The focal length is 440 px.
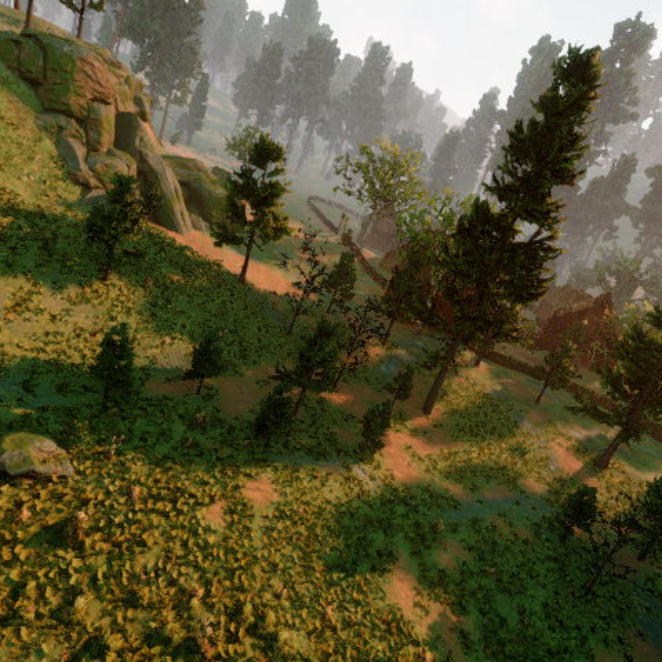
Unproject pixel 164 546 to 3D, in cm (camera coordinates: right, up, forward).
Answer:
(-496, -646, 1387)

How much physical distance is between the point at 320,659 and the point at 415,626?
460 cm

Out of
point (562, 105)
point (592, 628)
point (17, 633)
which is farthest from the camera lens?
point (562, 105)

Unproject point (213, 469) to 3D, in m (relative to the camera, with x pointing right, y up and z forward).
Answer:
(-4.64, -5.47, 18.09)

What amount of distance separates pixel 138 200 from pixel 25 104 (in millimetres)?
9255

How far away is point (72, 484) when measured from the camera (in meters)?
14.3

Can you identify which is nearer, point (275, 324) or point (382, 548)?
point (382, 548)

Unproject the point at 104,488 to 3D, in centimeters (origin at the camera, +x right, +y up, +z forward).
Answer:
(-724, -503, 1483)

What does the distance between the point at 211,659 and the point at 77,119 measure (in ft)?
119

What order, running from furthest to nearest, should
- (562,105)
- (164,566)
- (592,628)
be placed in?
(562,105) > (592,628) > (164,566)

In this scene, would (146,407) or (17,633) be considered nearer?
(17,633)

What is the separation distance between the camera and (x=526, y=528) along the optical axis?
2333 centimetres

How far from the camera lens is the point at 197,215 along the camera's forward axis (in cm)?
4620

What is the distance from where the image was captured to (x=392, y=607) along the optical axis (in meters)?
16.1

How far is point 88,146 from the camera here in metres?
34.2

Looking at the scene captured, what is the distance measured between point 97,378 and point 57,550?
10.2 meters

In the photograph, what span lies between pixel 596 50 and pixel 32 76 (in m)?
36.4

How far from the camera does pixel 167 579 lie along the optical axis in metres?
12.9

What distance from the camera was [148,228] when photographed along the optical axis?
34.8m

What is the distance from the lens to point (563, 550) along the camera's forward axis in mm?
22404

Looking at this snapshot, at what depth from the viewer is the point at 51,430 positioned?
1622cm

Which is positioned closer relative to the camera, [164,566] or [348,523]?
[164,566]

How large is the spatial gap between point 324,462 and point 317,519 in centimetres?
456
